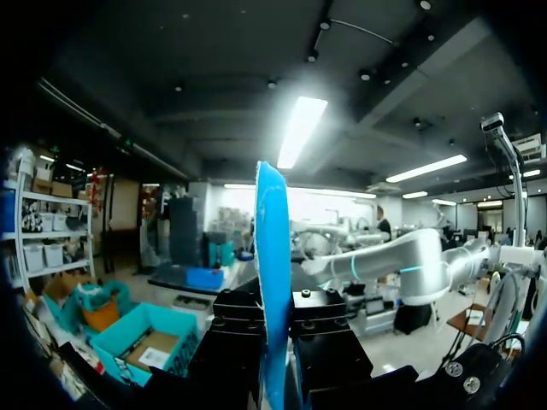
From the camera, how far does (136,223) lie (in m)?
3.553

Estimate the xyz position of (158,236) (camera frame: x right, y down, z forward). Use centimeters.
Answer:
(-290.7, 64.0, 365.9)

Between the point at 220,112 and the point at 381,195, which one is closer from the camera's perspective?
the point at 220,112

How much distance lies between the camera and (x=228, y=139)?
353.5cm

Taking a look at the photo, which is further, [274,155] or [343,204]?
[343,204]

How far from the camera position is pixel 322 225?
1.384 metres

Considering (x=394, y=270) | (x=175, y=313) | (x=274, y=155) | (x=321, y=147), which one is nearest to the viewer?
(x=394, y=270)

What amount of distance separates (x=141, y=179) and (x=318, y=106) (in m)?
4.565

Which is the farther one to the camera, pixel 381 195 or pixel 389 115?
pixel 381 195

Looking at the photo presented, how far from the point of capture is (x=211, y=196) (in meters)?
4.978

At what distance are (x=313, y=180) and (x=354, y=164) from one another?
1202 millimetres

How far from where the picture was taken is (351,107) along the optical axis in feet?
7.151

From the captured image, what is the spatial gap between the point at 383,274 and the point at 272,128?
121.02 inches

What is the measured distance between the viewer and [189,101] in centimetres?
218.9

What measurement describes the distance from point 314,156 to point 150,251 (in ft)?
15.123

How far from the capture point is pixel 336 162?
14.233ft

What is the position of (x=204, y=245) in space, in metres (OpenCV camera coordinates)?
(-0.844, 0.410, 1.925)

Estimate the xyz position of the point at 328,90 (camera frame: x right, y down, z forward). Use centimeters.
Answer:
(65.7, -156.8, 192.5)

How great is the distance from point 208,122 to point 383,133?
10.020 feet

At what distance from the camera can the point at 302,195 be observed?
4.886m

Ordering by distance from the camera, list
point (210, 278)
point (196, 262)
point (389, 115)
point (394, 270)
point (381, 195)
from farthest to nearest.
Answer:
1. point (381, 195)
2. point (389, 115)
3. point (196, 262)
4. point (210, 278)
5. point (394, 270)

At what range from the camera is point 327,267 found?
1.927 ft

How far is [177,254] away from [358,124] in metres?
2.858
